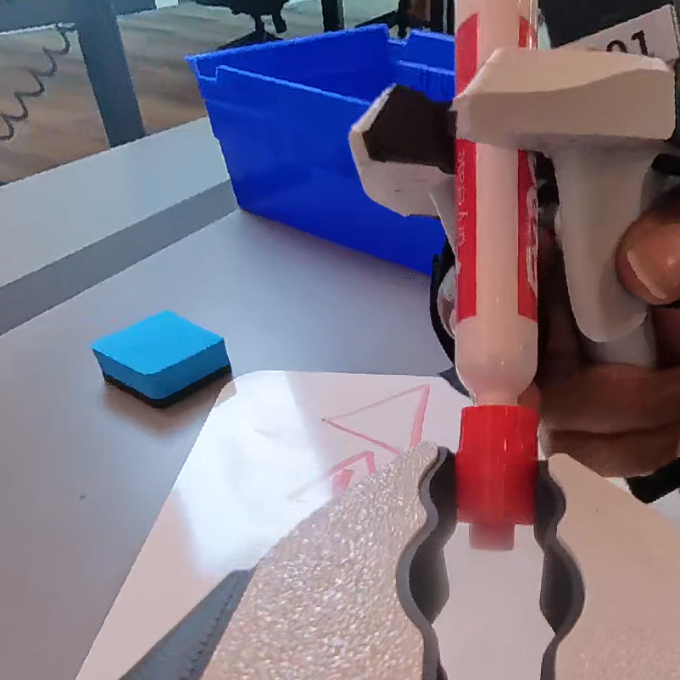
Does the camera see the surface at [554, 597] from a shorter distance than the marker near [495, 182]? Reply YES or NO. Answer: YES
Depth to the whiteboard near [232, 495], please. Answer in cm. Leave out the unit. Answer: 31.4
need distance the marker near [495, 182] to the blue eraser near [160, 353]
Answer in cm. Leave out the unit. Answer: 28.1
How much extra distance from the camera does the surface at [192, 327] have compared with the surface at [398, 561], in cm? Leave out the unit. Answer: 32.0
